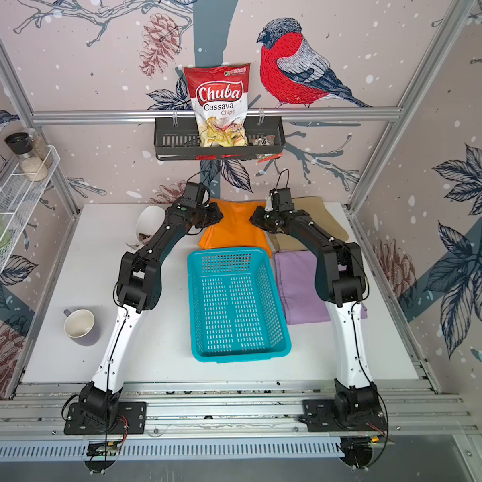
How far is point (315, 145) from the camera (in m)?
1.091
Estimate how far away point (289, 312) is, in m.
0.893
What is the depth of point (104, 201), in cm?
124.7
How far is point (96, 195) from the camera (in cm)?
123.3
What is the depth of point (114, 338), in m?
0.673
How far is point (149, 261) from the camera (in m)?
0.677
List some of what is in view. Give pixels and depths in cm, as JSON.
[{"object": "small red snack packet", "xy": [276, 156], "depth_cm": 91.0}, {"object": "black lid spice jar", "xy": [33, 170], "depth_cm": 84.4}, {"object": "red cassava chips bag", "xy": [221, 116], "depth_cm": 85.2}, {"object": "clear spice jar", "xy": [41, 148], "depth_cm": 87.1}]
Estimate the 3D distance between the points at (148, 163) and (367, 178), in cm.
85.0
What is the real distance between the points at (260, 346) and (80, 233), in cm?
81.7
